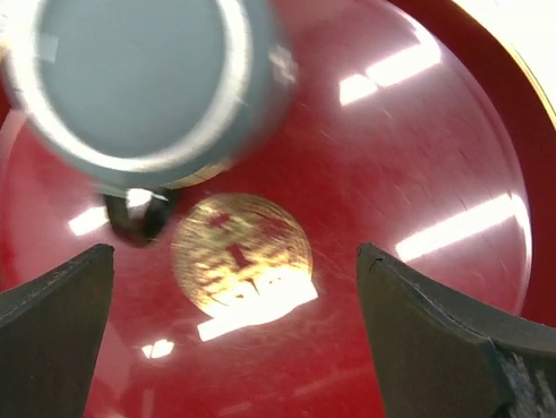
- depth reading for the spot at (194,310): 23.9 centimeters.
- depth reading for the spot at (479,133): 20.9 centimeters.
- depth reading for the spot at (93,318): 12.8 centimeters.
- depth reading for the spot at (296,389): 24.5 centimeters.
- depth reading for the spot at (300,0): 20.1 centimeters.
